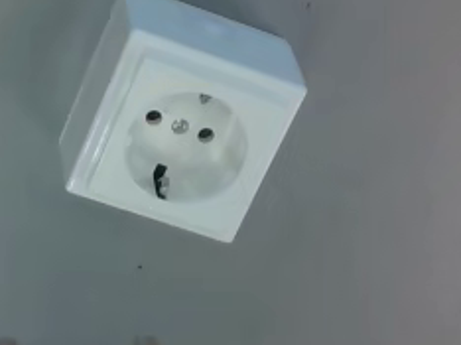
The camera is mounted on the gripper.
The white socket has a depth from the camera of 39.0 centimetres.
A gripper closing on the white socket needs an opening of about 7.0 centimetres.
